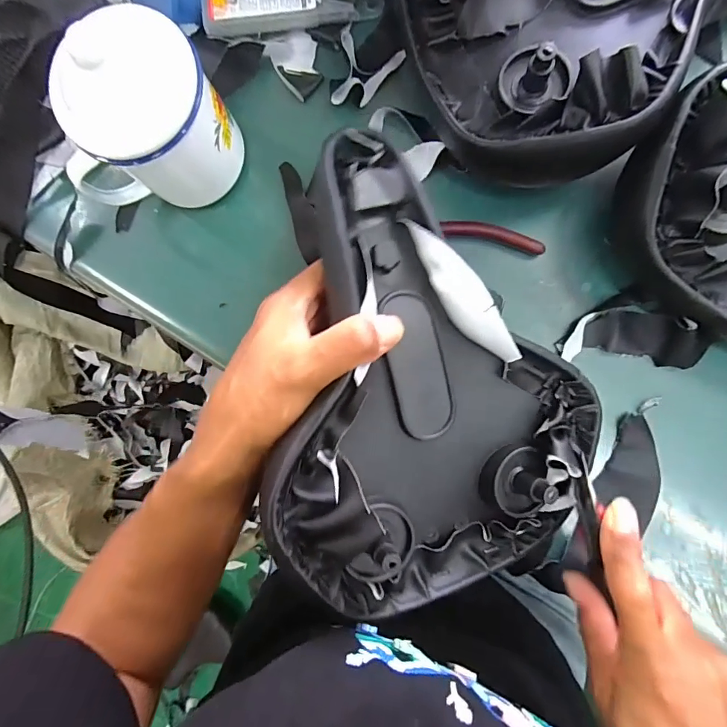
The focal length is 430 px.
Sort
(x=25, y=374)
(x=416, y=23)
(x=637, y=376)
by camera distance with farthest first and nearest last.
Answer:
(x=25, y=374) > (x=637, y=376) > (x=416, y=23)

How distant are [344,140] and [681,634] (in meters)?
0.291

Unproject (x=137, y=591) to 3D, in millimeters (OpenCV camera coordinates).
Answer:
(-128, 129, 240)

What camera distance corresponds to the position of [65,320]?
673 millimetres

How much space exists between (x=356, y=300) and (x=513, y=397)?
107 millimetres

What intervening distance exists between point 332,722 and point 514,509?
0.448 ft

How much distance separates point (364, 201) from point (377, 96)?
5.96 inches

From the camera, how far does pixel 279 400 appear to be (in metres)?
0.188

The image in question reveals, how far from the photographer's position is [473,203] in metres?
0.304

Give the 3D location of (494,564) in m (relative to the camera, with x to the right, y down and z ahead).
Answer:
(0.077, 0.119, 0.251)

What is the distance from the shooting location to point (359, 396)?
19.6 cm

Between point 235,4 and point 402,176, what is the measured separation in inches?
8.25

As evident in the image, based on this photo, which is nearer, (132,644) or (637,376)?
(132,644)

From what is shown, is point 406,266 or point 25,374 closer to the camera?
point 406,266

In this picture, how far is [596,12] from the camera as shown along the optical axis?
0.250 m

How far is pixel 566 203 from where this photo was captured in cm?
29.2

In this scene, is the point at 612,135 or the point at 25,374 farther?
the point at 25,374

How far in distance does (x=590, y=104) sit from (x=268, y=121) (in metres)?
0.217

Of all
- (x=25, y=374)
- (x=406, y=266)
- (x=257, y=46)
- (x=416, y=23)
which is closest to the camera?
(x=406, y=266)

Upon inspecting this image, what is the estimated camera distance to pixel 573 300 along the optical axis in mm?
291

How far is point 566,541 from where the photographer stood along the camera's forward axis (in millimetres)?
284

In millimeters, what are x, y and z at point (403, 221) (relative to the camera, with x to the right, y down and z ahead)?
(20, -72, 217)

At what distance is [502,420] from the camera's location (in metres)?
0.243
